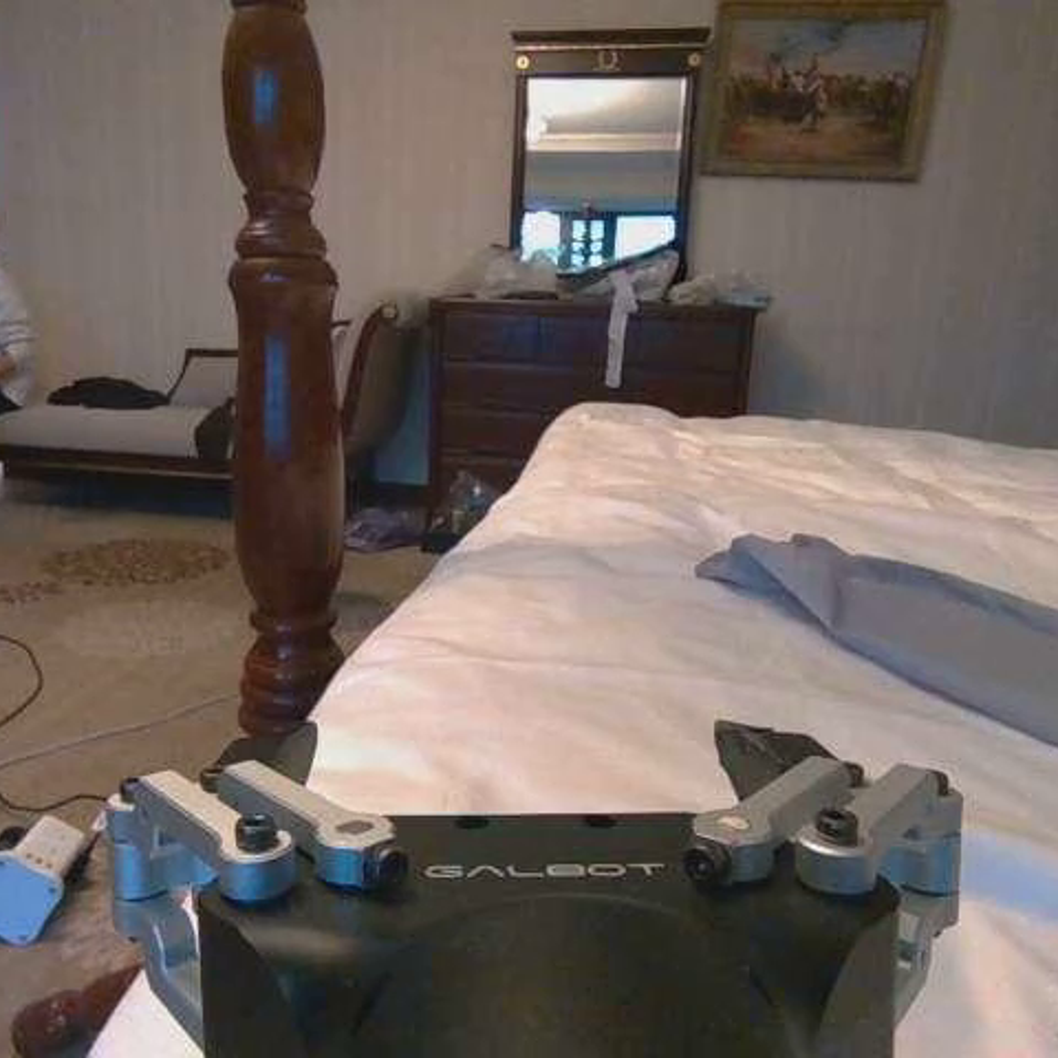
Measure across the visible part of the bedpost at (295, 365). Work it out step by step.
Physical size ~ 7.6 cm
Endpoints: (240, 367), (332, 364)
Apparent size = sqrt((332 - 240)**2 + (367 - 364)**2) = 92 px
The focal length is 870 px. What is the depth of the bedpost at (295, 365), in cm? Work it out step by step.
Distance = focal length * physical size / apparent size = 870 * 7.6 / 92 = 71.9 cm
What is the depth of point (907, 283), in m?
3.360
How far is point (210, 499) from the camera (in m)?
3.675
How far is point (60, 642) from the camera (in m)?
2.117
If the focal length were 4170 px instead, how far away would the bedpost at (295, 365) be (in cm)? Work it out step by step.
Distance = focal length * physical size / apparent size = 4170 * 7.6 / 92 = 344.5 cm
